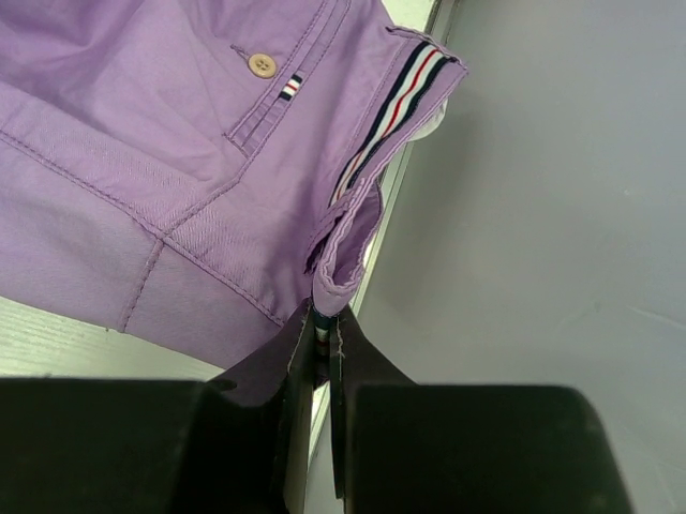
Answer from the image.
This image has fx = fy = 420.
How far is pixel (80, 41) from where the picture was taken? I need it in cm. 20.4 cm.
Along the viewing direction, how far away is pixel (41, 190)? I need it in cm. About 18.0 cm.
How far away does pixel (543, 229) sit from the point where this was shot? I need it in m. About 0.211 m from the camera.
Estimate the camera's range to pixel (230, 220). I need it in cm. 21.8 cm from the camera.
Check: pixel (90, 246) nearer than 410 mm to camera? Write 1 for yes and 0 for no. 1
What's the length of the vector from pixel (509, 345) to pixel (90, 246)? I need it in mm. Roughly 208 mm.
